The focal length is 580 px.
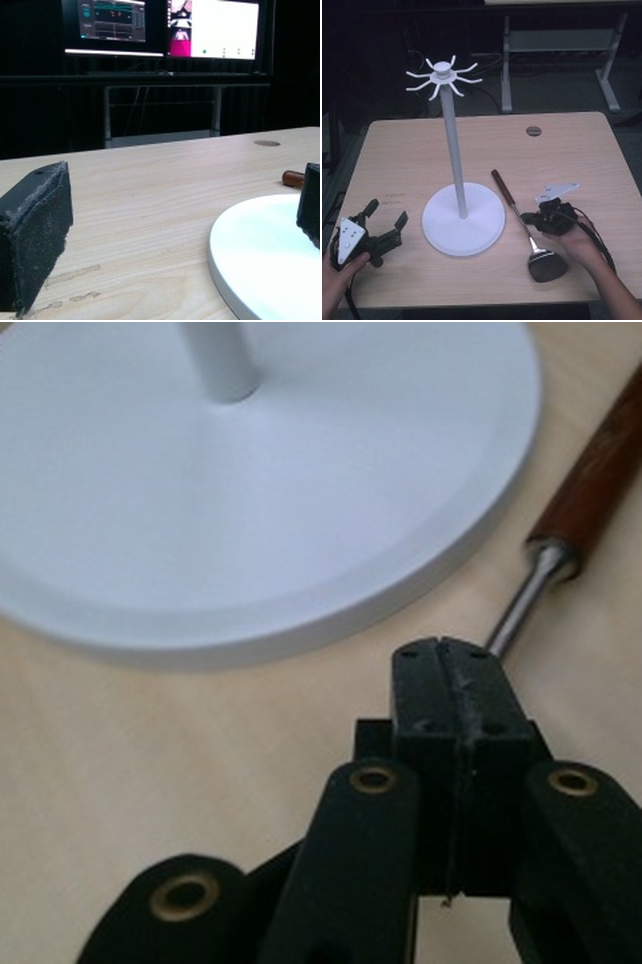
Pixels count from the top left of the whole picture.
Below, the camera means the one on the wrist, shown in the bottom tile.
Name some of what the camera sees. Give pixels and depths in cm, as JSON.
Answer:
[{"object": "wooden handle", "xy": [622, 441], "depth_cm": 15.9}]

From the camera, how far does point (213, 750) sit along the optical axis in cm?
15.2

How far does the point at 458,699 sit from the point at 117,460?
15.7 cm

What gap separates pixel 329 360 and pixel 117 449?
0.08 m

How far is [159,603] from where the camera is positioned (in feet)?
0.54

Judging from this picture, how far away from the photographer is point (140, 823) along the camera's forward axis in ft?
0.48

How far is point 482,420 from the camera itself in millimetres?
179

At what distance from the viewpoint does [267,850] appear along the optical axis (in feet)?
0.45

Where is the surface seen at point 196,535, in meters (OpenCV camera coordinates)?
(-0.036, -0.031, 0.175)

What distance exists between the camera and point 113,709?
6.42 inches

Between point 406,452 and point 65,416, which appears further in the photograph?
point 65,416

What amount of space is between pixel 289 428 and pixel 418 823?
6.21 inches

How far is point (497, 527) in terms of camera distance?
0.17 metres

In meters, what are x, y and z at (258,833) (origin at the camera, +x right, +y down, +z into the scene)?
(-0.014, 0.045, 0.140)

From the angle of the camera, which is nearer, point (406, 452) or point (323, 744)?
point (323, 744)

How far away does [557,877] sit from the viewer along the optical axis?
2.32 inches

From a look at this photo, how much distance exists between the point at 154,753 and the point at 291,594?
2.13 inches

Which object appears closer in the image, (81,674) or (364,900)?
(364,900)
